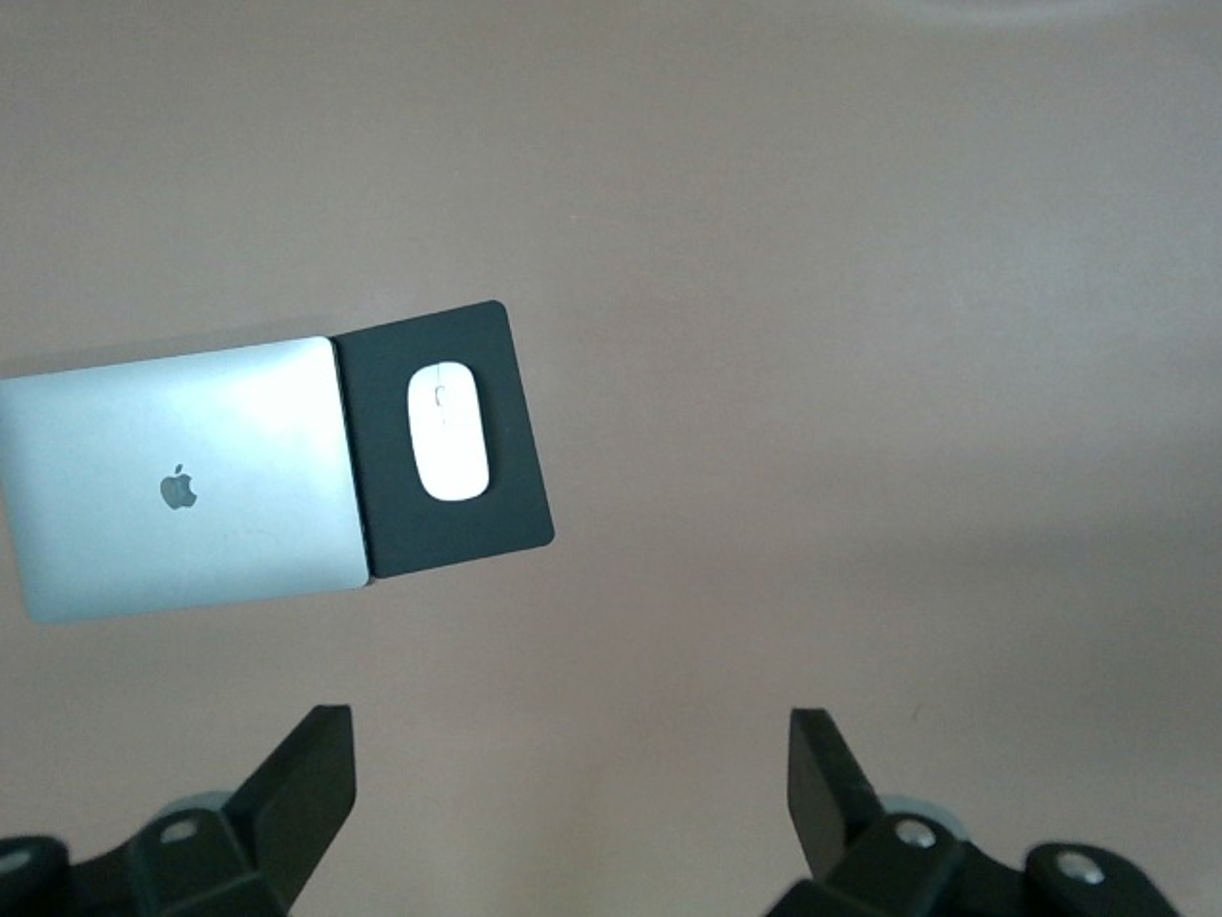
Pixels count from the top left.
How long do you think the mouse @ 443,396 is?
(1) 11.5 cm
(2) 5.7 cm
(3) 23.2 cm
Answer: (1) 11.5 cm
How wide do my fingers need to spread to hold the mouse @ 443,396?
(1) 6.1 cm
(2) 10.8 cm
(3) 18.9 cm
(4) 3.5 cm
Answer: (1) 6.1 cm
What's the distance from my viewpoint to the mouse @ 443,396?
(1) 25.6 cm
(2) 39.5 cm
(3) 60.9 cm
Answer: (3) 60.9 cm
